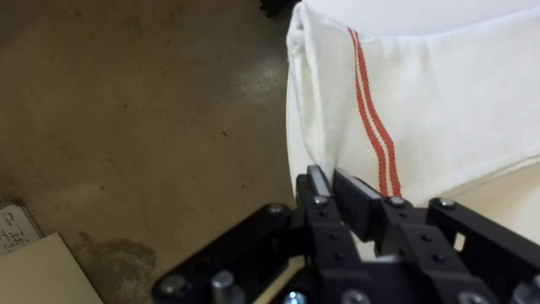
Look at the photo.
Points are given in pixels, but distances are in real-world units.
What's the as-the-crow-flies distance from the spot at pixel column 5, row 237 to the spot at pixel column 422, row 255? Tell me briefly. Straight line: 57.1 inches.
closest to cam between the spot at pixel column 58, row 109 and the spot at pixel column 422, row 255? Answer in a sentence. The spot at pixel column 422, row 255 is closest.
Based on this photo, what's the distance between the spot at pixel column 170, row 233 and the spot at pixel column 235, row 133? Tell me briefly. Around 18.0 inches.
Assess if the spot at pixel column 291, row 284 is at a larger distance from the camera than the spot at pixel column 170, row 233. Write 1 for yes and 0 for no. 0
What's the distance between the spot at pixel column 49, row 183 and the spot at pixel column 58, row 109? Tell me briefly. Around 11.4 inches.
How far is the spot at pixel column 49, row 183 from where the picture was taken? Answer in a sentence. I'd say 47.6 inches.
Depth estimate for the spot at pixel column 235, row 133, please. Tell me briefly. 42.2 inches, roughly.
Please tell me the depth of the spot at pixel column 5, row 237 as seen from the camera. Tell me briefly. Estimated at 43.7 inches.
